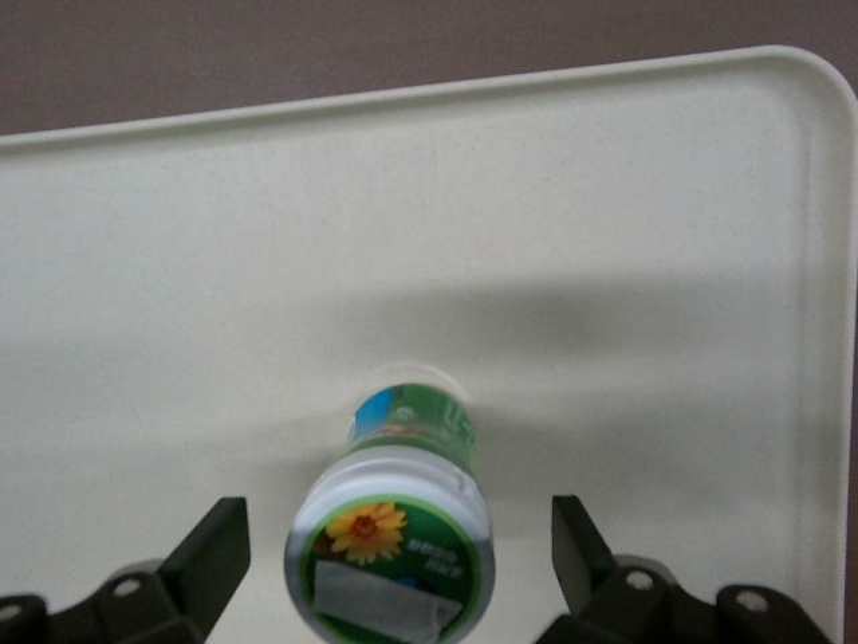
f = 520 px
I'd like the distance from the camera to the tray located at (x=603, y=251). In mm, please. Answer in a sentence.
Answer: It's roughly 199 mm from the lens.
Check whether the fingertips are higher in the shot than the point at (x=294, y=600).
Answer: Yes.
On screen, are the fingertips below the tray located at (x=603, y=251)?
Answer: Yes.
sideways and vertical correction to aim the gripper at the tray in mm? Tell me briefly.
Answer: About 74 mm to the right and 74 mm up.
